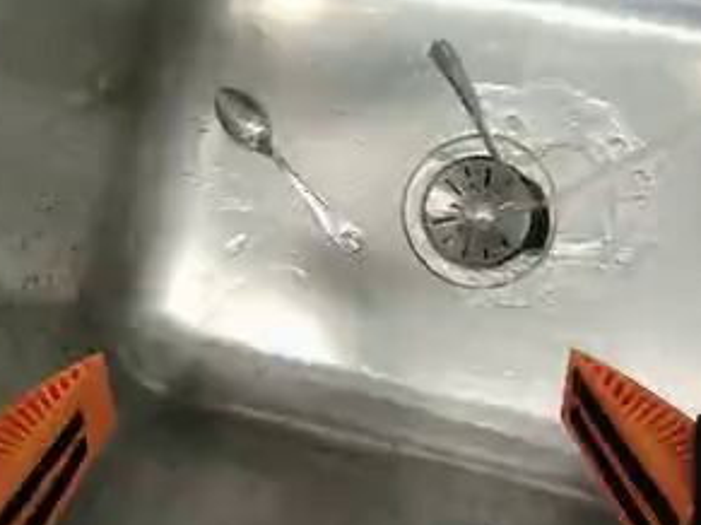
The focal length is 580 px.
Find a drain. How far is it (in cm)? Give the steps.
Pixel: (473, 210)
Edges: (478, 138), (478, 285)
Apparent size = 285 − 138 = 147 px
Actual size ≈ 11.0 cm
Depth = focal length × actual size ÷ apparent size = 580 × 11.0 ÷ 147 = 43.4 cm
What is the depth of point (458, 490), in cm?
36.7
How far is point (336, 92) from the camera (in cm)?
43.5
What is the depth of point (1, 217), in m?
0.29
